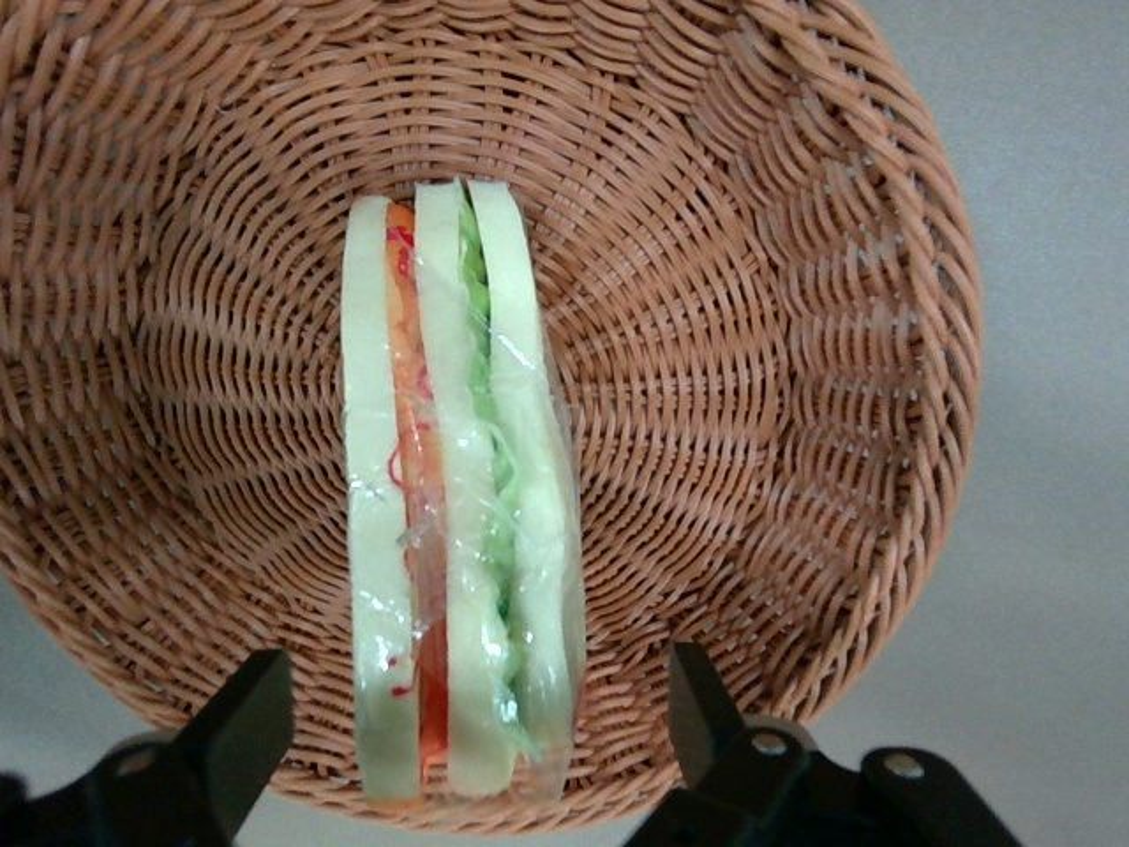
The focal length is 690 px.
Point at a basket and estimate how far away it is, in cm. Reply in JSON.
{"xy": [727, 172], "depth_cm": 20.3}
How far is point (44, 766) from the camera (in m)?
0.309
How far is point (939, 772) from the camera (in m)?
0.098
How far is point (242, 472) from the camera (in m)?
0.243
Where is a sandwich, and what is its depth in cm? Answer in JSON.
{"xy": [464, 512], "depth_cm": 14.8}
